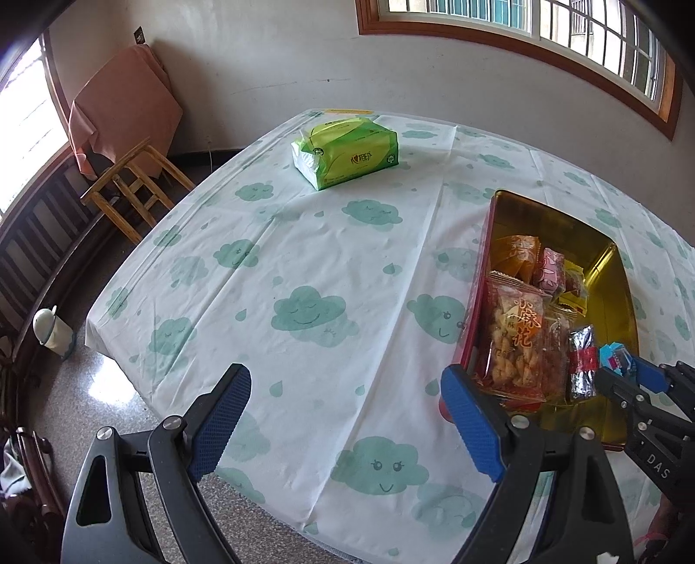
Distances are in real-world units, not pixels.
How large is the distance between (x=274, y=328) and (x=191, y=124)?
87.44 inches

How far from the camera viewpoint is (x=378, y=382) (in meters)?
0.197

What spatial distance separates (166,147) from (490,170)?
212.3cm

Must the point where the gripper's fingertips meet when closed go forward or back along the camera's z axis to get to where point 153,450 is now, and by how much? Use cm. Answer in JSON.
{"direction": "back", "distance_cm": 7.8}

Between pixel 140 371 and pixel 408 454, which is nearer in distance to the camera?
pixel 408 454

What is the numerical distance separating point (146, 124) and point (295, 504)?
2.227 m

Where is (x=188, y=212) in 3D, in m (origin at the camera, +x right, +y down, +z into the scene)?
(-0.251, -0.131, 0.360)

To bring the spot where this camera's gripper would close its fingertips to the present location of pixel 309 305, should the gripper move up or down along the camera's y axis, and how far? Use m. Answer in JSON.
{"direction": "up", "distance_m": 0.025}

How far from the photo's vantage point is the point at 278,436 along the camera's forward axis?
7.04 inches

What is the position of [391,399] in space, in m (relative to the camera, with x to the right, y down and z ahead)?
(0.034, 0.079, 0.188)

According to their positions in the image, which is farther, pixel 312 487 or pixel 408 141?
pixel 408 141

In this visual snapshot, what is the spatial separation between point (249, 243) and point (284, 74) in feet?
4.497

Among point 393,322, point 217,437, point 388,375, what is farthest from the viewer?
point 393,322

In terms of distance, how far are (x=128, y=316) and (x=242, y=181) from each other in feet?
0.907

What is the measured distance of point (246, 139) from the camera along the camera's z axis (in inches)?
59.48

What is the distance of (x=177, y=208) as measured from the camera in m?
0.382

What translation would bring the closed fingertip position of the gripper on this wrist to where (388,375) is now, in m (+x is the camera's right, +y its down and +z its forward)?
(0.033, 0.028, 0.069)

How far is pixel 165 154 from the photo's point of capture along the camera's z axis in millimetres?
1469

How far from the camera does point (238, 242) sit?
0.304 meters

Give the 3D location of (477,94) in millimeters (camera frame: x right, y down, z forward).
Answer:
(558, -851, 793)

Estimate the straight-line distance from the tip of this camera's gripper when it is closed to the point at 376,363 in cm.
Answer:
8.2

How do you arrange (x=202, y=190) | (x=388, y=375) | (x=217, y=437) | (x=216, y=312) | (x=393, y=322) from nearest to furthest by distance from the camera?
(x=217, y=437), (x=388, y=375), (x=393, y=322), (x=216, y=312), (x=202, y=190)

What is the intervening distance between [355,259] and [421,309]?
8.4 centimetres

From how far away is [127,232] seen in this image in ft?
2.323

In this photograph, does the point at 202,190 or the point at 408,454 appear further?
the point at 202,190

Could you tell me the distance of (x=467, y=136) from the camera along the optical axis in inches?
16.86

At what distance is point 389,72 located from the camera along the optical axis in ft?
2.895
